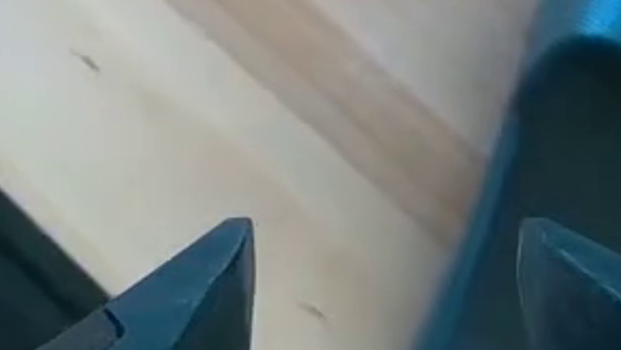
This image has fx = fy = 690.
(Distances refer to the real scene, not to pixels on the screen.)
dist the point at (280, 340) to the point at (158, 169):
5.6 centimetres
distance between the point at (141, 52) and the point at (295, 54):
4.2 centimetres
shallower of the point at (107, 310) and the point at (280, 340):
the point at (107, 310)
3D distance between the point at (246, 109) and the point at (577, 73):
8.5 centimetres
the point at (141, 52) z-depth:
19.0 centimetres
